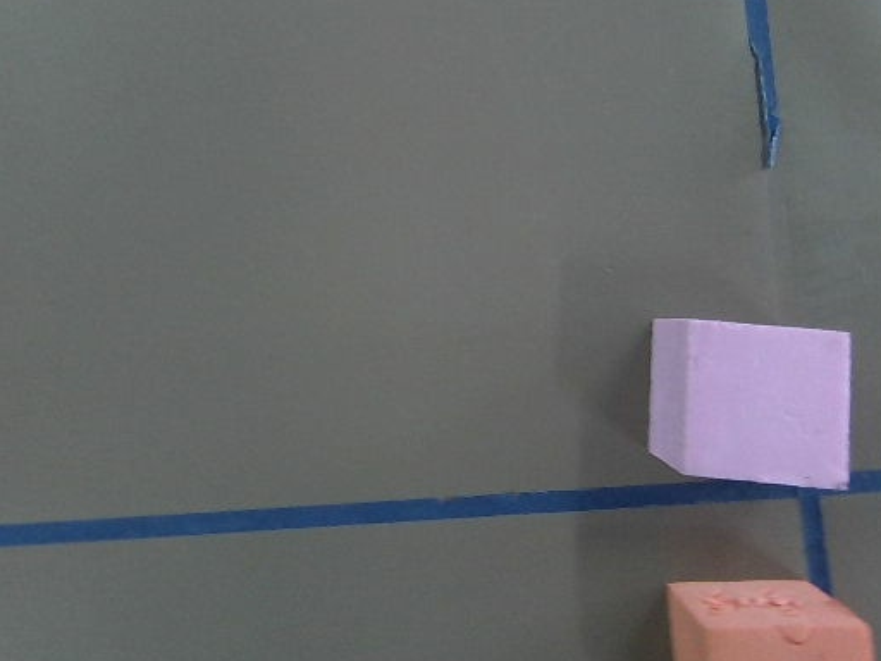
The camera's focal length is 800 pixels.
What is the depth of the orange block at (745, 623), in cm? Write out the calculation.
True size ≈ 7.6 cm
Endpoints: (670, 623), (864, 623)
Size in pixels = 864 − 670 = 194 px
Depth = focal length × true size / size in pixels = 800 × 7.6 / 194 = 31.3 cm
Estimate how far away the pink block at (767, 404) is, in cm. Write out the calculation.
True size ≈ 7.7 cm
Endpoints: (651, 394), (848, 411)
Size in pixels = √((848 − 651)² + (411 − 394)²) = 198 px
Depth = focal length × true size / size in pixels = 800 × 7.7 / 198 = 31.1 cm
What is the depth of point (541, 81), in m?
0.377
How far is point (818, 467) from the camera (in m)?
0.303
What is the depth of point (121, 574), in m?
0.364
